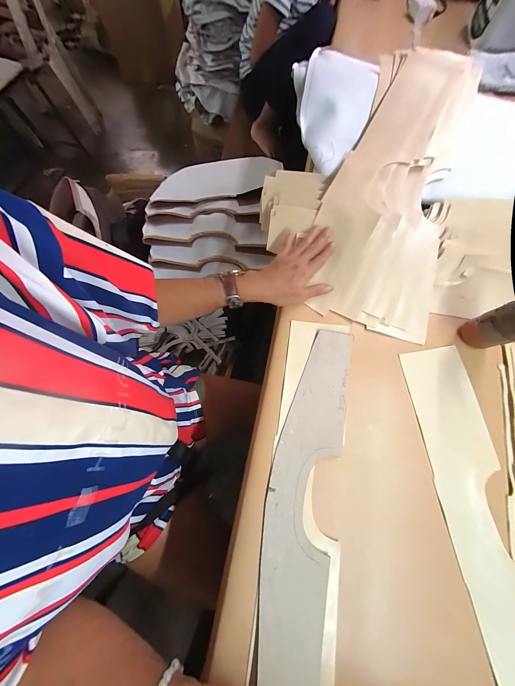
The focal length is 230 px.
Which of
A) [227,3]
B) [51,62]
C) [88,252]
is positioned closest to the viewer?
[88,252]

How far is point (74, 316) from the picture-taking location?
169mm

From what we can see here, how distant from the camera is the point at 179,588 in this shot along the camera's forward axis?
35.2cm

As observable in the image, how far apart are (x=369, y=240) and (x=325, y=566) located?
42.6cm

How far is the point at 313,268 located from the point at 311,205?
111 mm

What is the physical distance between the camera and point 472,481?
0.29 m

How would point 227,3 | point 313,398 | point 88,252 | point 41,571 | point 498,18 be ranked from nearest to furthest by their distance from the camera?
point 41,571
point 88,252
point 313,398
point 498,18
point 227,3

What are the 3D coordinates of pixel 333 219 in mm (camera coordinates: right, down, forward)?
(119, -194, 357)

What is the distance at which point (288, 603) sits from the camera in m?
0.24

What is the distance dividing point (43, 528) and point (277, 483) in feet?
0.72

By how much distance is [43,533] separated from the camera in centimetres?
14.7

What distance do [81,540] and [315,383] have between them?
0.913 feet

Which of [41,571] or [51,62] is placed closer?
[41,571]

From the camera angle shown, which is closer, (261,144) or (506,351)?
(506,351)

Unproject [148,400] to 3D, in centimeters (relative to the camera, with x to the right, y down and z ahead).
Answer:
(-11.7, 6.2, 24.4)

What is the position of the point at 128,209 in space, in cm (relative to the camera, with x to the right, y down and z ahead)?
(-45.2, -46.9, 79.8)

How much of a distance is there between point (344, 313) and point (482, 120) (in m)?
0.46

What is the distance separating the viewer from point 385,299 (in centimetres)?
35.1

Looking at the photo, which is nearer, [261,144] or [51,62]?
[261,144]

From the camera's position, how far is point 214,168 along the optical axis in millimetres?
806

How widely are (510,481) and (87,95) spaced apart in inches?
98.41

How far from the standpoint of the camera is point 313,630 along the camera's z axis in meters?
0.24

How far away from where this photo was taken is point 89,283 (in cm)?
19.9
